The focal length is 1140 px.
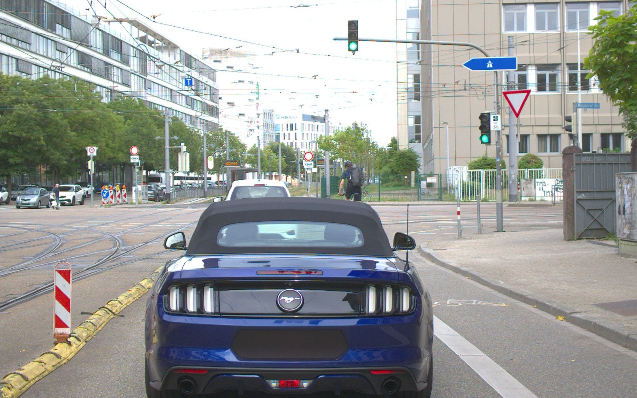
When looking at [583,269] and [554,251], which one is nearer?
[583,269]

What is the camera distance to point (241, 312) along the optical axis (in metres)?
6.67

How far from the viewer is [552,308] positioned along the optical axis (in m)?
13.5

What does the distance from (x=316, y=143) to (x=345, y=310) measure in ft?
215

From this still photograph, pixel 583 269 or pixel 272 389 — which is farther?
pixel 583 269

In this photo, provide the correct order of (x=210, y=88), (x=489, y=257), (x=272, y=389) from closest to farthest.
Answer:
(x=272, y=389) < (x=489, y=257) < (x=210, y=88)

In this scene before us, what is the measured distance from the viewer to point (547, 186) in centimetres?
6874

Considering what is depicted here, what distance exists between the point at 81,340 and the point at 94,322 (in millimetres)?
1178

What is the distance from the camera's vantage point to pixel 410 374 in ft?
21.7

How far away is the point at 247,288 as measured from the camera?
6.62 meters

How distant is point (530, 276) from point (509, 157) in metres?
57.9

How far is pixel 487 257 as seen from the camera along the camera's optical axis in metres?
21.3

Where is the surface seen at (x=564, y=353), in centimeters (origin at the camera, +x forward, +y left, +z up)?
(1030, -225, -142)

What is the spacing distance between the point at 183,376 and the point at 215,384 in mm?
191

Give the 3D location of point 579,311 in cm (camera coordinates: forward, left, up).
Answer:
(1277, -296, -130)

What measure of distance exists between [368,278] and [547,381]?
2.67 metres

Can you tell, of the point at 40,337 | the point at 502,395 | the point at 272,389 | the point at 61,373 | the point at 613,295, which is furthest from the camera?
the point at 613,295

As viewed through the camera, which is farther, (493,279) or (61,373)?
(493,279)

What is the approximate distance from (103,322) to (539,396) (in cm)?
498

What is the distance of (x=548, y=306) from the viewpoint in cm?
1370

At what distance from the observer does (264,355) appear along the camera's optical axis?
6.51 m

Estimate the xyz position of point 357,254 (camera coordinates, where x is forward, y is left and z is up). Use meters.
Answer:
(7.24, -0.26, -0.38)

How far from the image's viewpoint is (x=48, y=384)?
8.56 meters
